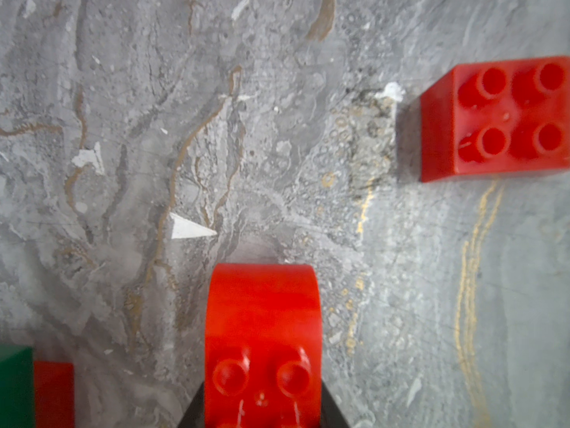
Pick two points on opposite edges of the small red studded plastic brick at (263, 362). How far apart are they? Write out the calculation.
True size ~ 3.1 cm
Edge pixels: (205, 361), (321, 363)
Size in pixels = sqrt((321 - 205)**2 + (363 - 361)**2) = 116 px
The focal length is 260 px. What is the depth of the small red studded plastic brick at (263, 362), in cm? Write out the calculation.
Distance = focal length * true size / size in pixels = 260 * 3.1 / 116 = 6.9 cm
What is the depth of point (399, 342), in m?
0.106
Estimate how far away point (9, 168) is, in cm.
10.9
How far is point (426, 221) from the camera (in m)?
0.102
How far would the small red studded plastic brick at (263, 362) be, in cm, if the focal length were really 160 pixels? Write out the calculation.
Distance = focal length * true size / size in pixels = 160 * 3.1 / 116 = 4.3 cm
